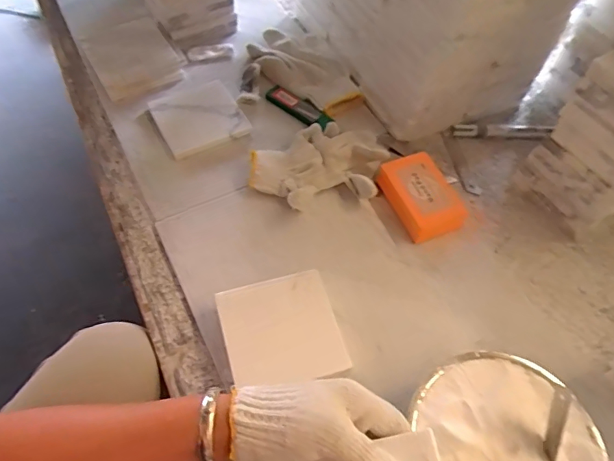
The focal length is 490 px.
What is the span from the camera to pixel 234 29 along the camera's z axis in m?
0.707

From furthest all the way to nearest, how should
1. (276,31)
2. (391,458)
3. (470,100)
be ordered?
(276,31), (470,100), (391,458)

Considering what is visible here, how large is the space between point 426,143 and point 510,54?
0.456 ft

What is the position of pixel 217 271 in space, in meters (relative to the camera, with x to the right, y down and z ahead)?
(-0.091, 0.041, 0.497)

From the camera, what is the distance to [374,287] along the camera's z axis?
486 millimetres

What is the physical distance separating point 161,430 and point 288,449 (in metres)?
0.094

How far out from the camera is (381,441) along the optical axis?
35.9 cm

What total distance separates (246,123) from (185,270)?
0.211m

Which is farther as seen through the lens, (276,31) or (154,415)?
(276,31)

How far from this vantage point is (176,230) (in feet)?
1.738

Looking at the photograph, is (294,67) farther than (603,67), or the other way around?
(294,67)

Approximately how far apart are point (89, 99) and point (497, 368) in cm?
59.1

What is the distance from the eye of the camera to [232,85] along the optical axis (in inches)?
25.45

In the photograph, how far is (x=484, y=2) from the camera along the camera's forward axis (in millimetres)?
483

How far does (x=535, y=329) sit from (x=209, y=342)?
32.4 cm

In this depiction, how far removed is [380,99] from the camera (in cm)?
62.4

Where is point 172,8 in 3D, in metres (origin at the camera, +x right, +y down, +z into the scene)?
(-0.188, -0.311, 0.680)

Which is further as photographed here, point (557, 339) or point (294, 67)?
point (294, 67)

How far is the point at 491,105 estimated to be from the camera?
2.138 feet

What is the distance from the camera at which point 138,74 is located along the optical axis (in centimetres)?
63.4

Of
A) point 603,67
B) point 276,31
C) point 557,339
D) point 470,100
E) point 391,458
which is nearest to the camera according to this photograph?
point 391,458

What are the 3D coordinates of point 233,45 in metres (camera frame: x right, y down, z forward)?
(-0.107, -0.271, 0.710)

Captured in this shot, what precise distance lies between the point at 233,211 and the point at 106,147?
0.204 m
